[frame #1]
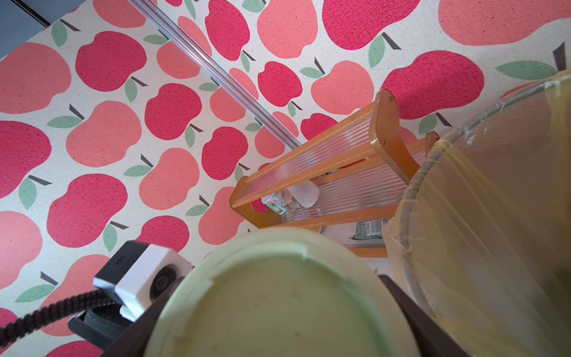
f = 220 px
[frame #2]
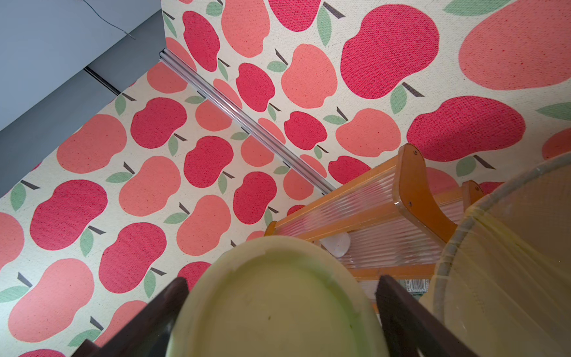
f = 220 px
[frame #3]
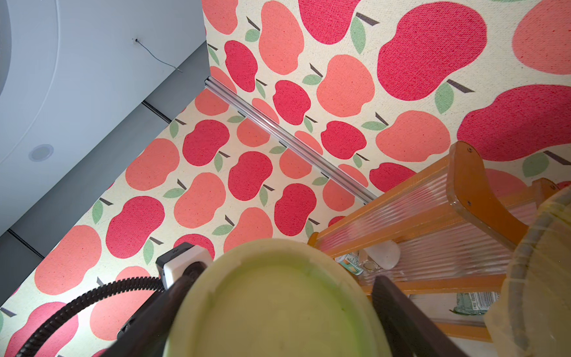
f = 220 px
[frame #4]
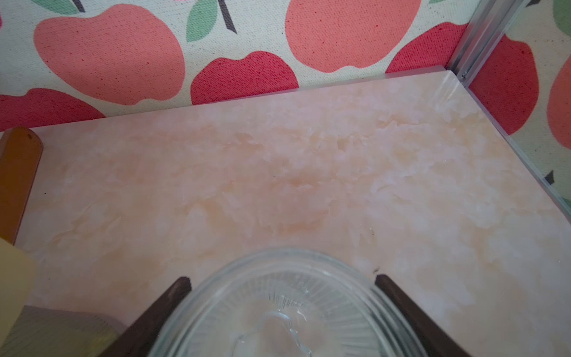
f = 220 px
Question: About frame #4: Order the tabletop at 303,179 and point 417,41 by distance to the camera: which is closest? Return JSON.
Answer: {"answer": "tabletop at 303,179"}

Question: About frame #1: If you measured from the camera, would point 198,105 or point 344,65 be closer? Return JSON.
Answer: {"answer": "point 344,65"}

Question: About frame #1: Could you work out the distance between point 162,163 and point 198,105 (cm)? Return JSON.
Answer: {"answer_cm": 21.9}

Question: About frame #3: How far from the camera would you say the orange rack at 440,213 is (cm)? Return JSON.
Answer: {"answer_cm": 27.5}

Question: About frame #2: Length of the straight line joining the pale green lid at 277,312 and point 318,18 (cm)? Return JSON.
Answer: {"answer_cm": 47.1}

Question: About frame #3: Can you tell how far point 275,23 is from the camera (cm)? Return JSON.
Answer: {"answer_cm": 51.7}

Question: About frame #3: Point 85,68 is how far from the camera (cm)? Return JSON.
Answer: {"answer_cm": 147.4}

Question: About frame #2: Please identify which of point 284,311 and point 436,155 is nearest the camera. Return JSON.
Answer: {"answer": "point 284,311"}

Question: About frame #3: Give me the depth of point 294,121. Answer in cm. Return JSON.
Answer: {"answer_cm": 78.2}

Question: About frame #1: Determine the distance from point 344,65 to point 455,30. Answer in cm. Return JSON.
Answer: {"answer_cm": 20.6}

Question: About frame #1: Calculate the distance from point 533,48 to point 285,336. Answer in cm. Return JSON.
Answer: {"answer_cm": 49.9}

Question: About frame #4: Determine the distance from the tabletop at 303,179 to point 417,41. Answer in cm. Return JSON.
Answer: {"answer_cm": 29.9}

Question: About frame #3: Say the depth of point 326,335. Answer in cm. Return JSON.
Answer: {"answer_cm": 8.7}

